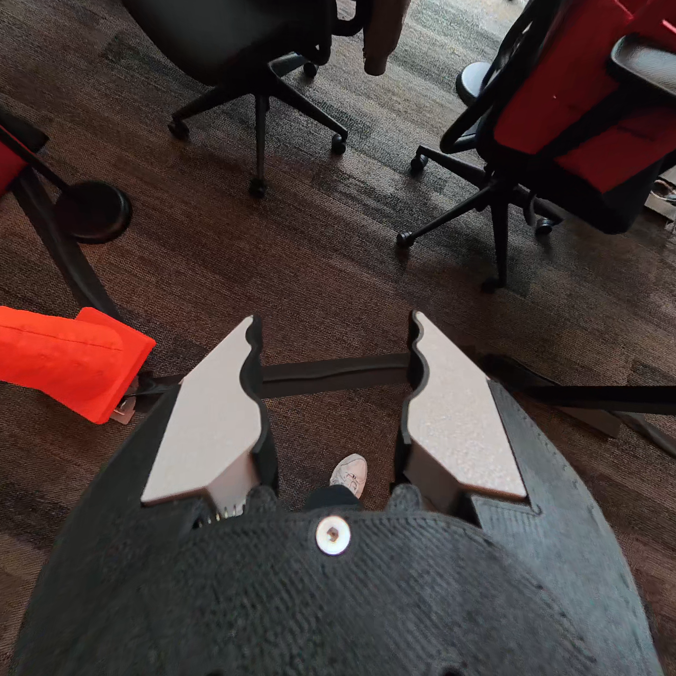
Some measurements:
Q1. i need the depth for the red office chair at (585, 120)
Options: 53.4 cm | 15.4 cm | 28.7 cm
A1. 53.4 cm

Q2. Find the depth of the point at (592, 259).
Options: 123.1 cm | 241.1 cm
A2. 123.1 cm

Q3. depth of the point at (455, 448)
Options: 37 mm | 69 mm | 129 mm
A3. 69 mm

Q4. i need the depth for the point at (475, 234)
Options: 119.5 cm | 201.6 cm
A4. 119.5 cm

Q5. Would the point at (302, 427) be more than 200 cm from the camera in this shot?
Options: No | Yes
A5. No

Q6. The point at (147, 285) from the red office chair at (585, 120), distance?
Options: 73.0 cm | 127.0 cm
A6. 127.0 cm

